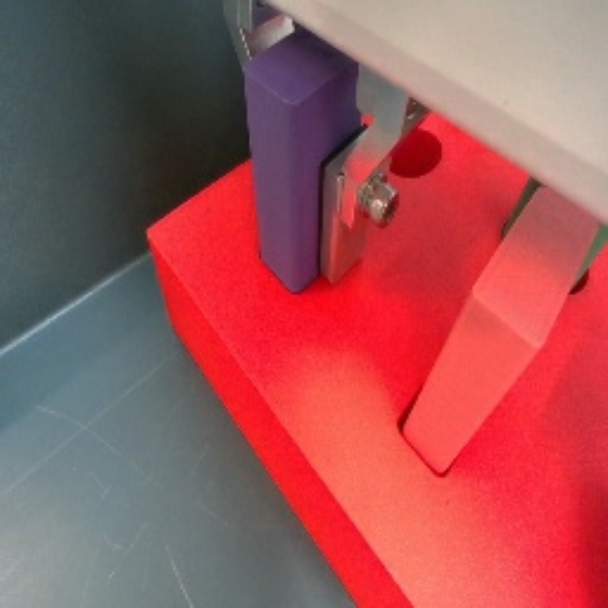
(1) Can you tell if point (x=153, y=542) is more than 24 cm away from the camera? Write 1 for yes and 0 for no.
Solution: 0
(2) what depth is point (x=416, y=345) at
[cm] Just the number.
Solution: 13.0
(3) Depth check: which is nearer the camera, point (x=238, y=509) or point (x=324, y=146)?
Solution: point (x=324, y=146)
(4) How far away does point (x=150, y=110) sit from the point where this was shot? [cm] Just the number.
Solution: 18.5
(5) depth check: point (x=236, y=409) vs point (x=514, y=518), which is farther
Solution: point (x=236, y=409)
